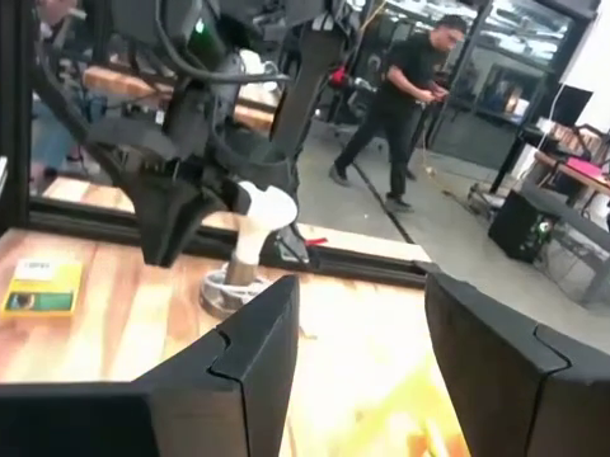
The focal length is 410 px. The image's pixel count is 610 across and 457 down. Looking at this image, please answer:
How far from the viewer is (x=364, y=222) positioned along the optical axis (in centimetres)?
317.0

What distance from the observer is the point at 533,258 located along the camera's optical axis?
11.193 ft

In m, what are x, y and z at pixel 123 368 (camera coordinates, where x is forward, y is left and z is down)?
(0.460, 0.194, 0.151)

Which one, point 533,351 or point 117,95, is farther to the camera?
point 117,95

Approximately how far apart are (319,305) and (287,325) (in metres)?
0.581

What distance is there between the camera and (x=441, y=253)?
307.7cm

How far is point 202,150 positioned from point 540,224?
3536 millimetres

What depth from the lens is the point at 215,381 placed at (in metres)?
0.058

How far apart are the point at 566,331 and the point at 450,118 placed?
3315 millimetres

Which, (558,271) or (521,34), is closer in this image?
(558,271)

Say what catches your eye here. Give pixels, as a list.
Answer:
- person [408,103]

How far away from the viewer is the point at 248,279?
1.896 ft

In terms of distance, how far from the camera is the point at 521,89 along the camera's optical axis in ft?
16.172

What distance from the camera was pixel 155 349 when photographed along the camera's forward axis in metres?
0.494

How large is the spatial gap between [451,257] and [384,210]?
73.0cm

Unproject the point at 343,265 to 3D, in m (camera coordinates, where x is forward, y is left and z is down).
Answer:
(0.759, -0.072, 0.068)

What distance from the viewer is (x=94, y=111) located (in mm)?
1633

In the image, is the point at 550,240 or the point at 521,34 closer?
the point at 550,240
